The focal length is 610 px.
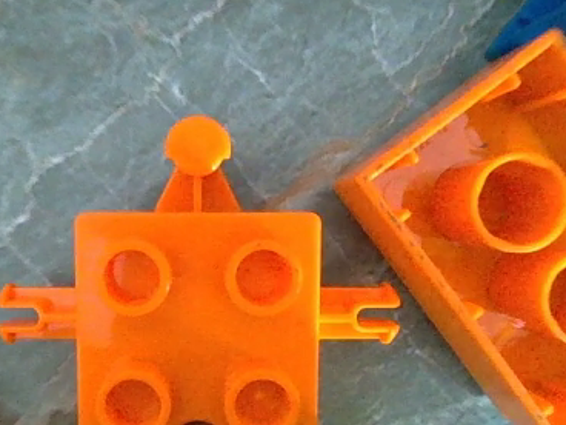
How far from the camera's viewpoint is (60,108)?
99 mm

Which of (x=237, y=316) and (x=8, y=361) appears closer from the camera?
(x=237, y=316)

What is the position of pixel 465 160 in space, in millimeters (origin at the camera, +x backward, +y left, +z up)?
(-100, -28, 8)

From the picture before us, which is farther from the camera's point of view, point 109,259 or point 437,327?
point 437,327

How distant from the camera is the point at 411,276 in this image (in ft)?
0.299

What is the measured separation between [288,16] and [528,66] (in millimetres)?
38

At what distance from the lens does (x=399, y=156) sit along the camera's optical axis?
81mm

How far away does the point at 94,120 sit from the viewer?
100mm

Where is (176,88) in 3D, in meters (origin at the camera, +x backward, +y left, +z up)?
(-0.101, 0.018, 0.021)

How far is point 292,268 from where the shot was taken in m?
0.076

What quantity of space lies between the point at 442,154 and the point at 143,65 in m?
0.051

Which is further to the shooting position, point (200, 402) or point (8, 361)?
point (8, 361)

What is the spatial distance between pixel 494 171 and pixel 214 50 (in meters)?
0.048

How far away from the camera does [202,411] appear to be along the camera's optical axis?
0.077 metres

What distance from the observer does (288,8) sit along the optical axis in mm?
103

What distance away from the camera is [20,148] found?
9.9 cm

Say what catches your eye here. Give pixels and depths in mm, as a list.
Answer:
- orange plate (199,339): 77 mm

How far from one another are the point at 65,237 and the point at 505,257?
0.231 feet
